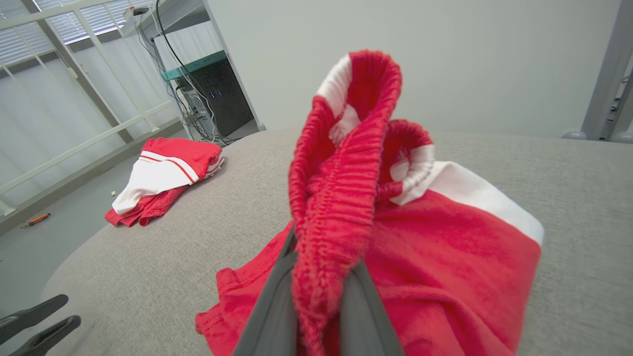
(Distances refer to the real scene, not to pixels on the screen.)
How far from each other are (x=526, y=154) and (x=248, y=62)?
33.66 inches

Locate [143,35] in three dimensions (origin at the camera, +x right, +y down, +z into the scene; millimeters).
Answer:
(-858, -803, 1174)

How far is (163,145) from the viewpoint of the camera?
44.1 cm

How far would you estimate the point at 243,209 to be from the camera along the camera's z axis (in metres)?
0.283

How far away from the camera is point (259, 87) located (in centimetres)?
88.4

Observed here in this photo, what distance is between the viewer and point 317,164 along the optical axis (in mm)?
94

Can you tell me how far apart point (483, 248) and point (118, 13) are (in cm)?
262.9

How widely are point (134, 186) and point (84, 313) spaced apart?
0.593ft

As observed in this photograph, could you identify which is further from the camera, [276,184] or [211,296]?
[276,184]

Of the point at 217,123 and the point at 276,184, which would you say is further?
the point at 217,123

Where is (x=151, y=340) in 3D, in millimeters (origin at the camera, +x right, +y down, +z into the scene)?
(-130, 114, 187)

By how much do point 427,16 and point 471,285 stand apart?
0.551 meters

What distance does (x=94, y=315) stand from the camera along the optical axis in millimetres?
236

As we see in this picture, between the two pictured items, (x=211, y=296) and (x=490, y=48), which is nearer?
(x=211, y=296)

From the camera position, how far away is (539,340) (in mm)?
114

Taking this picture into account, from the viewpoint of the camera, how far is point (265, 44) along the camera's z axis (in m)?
0.742

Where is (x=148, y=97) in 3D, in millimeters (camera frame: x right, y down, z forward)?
(-1343, -799, 1913)

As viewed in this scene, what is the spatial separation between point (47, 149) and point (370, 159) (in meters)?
2.314

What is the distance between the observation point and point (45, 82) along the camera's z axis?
1479 millimetres

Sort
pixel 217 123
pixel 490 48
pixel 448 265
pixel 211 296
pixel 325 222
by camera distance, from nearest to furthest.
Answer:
pixel 325 222
pixel 448 265
pixel 211 296
pixel 490 48
pixel 217 123

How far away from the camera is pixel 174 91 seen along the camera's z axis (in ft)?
4.653

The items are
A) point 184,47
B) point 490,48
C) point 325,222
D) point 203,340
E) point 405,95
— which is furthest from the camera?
point 184,47

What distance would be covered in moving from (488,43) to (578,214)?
0.427 m
